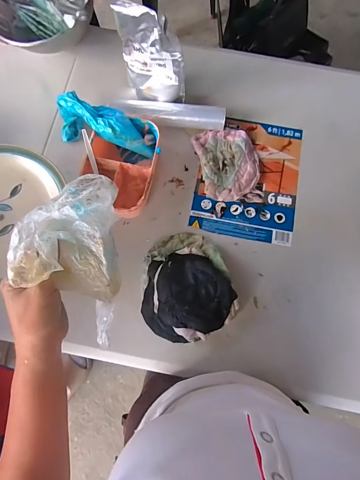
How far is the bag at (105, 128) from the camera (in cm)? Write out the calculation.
Edges: (62, 127), (154, 146)
True span ≈ 19.9 cm
Span in pixels = sqrt((154 - 62)^2 + (146 - 127)^2) = 94 px
Focal length ≈ 300 px
Depth = focal length * true span / span in pixels = 300 * 19.9 / 94 = 63.5 cm
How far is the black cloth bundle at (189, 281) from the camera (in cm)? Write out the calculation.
Edges: (188, 231), (188, 343)
True span ≈ 21.3 cm
Span in pixels = 343 - 231 = 112 px
Depth = focal length * true span / span in pixels = 300 * 21.3 / 112 = 57.1 cm
